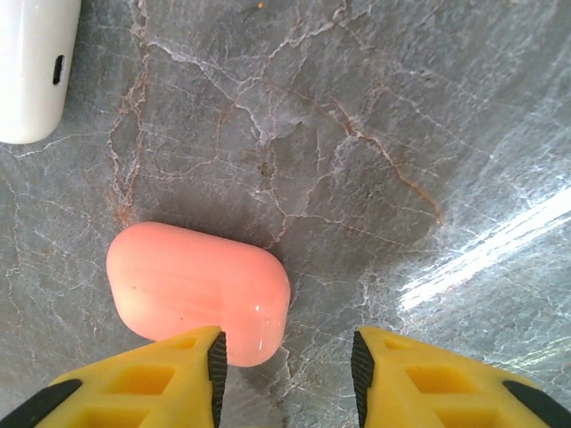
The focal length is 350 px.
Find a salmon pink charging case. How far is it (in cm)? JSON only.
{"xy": [179, 280], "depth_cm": 10.1}
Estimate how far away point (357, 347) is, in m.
0.088
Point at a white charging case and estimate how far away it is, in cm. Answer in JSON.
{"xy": [38, 28], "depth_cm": 8.0}
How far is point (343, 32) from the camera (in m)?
0.078
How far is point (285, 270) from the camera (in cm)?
11.5
